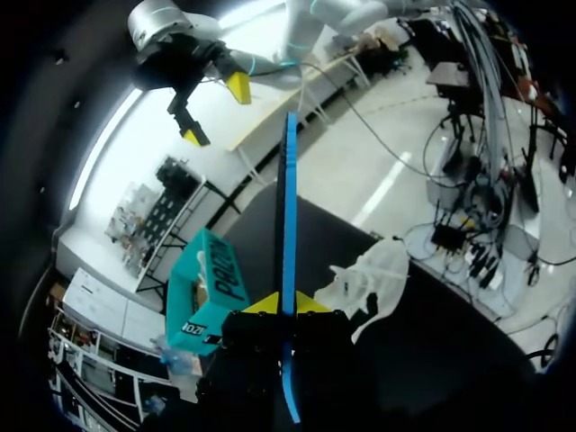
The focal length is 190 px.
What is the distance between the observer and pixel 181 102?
0.204 meters

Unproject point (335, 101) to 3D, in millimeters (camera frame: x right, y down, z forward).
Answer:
(925, -2381, 3170)

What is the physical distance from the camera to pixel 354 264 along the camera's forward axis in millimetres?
409

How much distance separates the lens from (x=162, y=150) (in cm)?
228.4

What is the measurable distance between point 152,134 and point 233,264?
2756mm

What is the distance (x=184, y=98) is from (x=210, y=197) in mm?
3024

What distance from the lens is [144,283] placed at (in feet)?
9.326

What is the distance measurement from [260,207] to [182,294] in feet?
1.723

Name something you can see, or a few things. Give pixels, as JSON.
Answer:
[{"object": "thin blue insole", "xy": [290, 207]}]

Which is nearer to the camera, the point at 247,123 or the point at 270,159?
the point at 247,123

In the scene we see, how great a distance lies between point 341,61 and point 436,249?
3.484 meters

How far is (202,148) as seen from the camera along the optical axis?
2.576 metres

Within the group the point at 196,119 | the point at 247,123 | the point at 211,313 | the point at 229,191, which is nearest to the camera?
the point at 211,313

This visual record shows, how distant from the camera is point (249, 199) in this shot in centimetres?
298.0

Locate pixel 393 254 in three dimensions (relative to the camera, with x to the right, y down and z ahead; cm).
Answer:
(19.0, 6.1, 30.4)

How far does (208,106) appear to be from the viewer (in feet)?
7.693

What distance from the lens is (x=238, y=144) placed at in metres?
2.337

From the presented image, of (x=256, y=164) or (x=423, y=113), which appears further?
(x=256, y=164)
